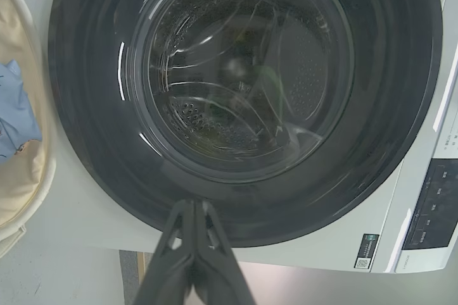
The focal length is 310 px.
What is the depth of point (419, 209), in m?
0.476
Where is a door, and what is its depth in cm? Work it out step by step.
Pixel: (394, 80)
Edge pixels: (55, 100), (430, 100)
Span in pixels = 430 - 55 = 375 px
Actual span: about 49.2 cm
Depth = focal length * actual span / span in pixels = 310 * 49.2 / 375 = 40.7 cm
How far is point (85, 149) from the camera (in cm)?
45.6
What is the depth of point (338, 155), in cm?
43.4
